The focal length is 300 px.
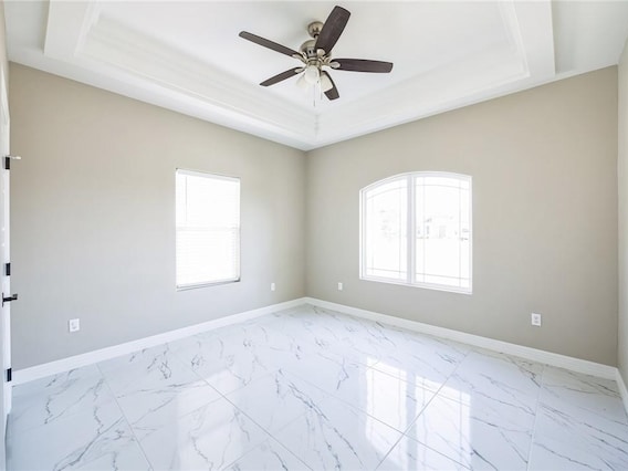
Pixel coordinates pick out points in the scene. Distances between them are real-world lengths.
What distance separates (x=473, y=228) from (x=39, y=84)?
183 inches

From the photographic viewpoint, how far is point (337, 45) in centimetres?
285

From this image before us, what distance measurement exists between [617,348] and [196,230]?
4515 mm

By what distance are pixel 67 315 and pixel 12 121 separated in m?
1.81

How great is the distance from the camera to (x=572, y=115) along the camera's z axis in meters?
2.91

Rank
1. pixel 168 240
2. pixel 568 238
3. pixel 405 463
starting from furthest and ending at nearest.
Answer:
pixel 168 240, pixel 568 238, pixel 405 463

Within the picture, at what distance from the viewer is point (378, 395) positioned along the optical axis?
8.02 feet

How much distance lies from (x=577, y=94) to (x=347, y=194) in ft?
9.11

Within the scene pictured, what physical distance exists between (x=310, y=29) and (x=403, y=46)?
96 centimetres

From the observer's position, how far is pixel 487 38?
2776 mm

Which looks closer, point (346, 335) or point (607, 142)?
point (607, 142)

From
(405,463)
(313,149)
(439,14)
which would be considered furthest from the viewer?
(313,149)

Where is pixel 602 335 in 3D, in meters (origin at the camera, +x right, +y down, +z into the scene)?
(2.63, 0.91, 2.79)

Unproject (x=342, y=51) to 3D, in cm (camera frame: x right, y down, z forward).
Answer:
(27, -182, 293)

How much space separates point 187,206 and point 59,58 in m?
1.81

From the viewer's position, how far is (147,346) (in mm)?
3293

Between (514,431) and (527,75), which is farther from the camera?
(527,75)

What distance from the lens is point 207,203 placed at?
156 inches

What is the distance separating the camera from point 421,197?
3.97 metres

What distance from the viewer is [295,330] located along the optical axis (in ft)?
13.0

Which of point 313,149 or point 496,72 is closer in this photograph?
point 496,72

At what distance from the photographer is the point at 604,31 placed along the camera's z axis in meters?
2.34

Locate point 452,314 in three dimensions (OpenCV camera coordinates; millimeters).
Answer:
(1678, 960, 3650)
